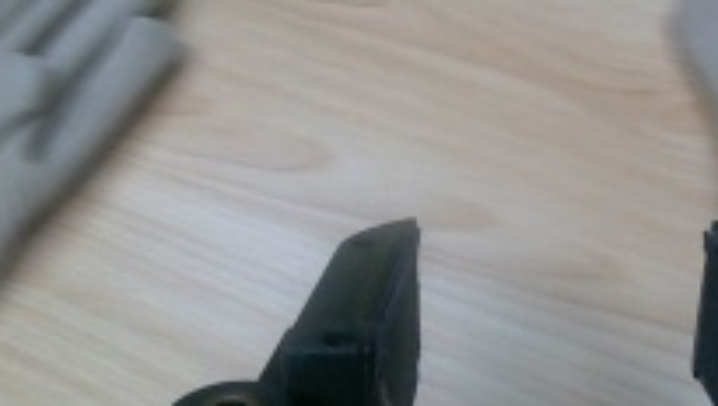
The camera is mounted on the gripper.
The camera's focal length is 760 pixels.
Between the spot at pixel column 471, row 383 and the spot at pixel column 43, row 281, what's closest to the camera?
the spot at pixel column 471, row 383

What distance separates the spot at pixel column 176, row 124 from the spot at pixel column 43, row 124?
about 0.034 m

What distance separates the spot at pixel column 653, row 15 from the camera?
about 0.240 m

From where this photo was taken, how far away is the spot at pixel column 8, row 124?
about 0.214 m

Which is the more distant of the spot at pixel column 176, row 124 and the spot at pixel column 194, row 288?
the spot at pixel column 176, row 124

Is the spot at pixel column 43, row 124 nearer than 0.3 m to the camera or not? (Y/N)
Y

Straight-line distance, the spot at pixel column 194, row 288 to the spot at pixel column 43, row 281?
about 0.038 m

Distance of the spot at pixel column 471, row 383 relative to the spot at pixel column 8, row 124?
about 0.136 m

